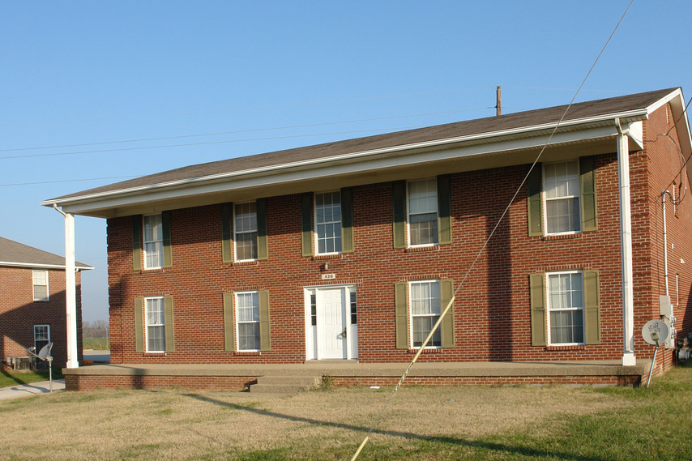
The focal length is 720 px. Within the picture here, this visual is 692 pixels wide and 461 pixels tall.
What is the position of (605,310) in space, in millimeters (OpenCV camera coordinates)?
(5245, 1622, 14629)

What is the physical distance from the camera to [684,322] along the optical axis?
1871 centimetres

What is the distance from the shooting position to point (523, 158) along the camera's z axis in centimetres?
1520

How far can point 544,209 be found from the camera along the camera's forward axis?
50.3 ft

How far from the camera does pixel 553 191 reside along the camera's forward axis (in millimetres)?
15301

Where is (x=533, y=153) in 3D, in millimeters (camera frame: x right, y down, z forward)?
(3806, -1559, 14799)

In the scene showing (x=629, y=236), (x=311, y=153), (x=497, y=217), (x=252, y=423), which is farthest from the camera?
(x=311, y=153)

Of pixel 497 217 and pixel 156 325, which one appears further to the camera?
pixel 156 325

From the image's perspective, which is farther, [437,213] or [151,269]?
[151,269]

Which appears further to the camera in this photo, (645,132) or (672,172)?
(672,172)

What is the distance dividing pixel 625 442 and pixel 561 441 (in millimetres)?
688

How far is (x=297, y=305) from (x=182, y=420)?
6516 mm

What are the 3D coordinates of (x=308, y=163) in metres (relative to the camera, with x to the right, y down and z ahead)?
(-0.85, -1.51, 16.37)

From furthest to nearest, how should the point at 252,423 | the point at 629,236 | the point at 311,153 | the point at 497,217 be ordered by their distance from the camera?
the point at 311,153 → the point at 497,217 → the point at 629,236 → the point at 252,423

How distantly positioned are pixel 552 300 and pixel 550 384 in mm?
2204

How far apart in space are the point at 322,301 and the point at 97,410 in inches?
237

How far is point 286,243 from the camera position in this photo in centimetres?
1840

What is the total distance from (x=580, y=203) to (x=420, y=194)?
3614 mm

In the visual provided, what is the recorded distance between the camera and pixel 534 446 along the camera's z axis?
26.1ft

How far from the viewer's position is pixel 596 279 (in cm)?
1470

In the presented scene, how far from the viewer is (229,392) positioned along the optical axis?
16.5 m

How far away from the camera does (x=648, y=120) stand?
15342mm

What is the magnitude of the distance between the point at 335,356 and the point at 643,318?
23.4 feet
